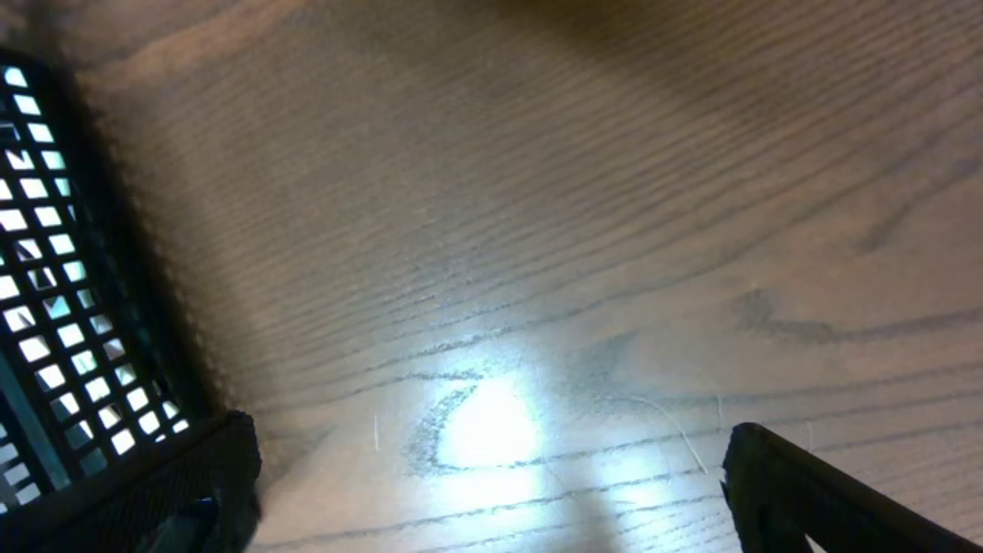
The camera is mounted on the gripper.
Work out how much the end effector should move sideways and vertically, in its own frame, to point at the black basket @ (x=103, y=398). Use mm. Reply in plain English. In the end effector's frame, pointing the fingers straight at the black basket @ (x=103, y=398) calls for a shift of 158 millimetres to the left and 60 millimetres down.
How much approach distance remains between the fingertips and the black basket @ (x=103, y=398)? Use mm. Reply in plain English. Along where the gripper points, the separation between its tips and the black basket is 91 millimetres.
